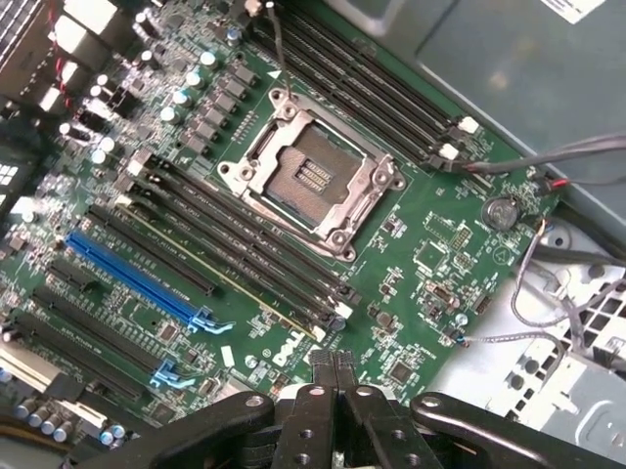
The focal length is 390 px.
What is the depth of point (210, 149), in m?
0.240
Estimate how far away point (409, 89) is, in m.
0.239
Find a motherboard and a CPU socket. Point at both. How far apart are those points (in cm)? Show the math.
Motherboard: pixel (231, 219), depth ≈ 24.2 cm
CPU socket: pixel (309, 173), depth ≈ 24.2 cm
Offset in the image plane ≈ 5.7 cm
Depth offset = 24.2 − 24.2 = 0.0 cm
Total distance = √(offset in the image plane² + depth offset²) = √(5.7² + 0.0²) = 5.7 cm
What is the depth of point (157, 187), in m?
0.237
